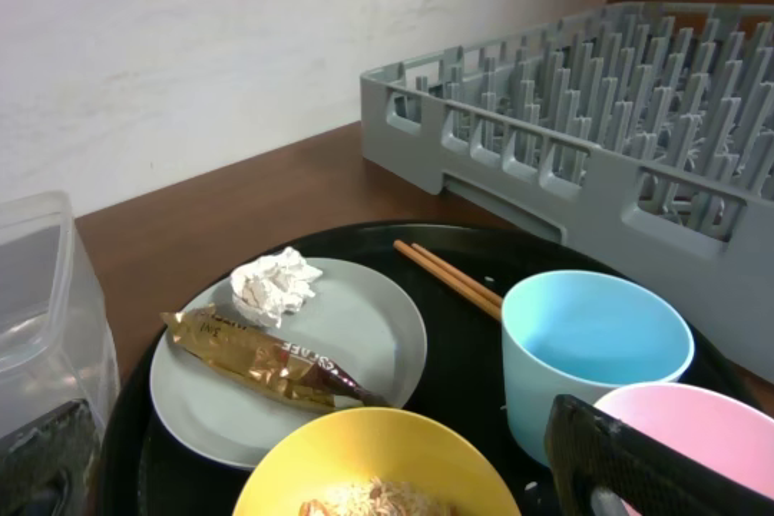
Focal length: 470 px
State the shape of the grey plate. Round
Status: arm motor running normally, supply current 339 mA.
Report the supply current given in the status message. The supply current is 339 mA.
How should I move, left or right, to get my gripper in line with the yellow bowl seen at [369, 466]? Right
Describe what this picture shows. A round black tray on a brown table holds used tableware and some trash, with a grey dish rack behind it and a clear plastic container to the left.
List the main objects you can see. Tray, plate, wrapper, crumpled paper, chopsticks, bowl, cups, rack, clear container
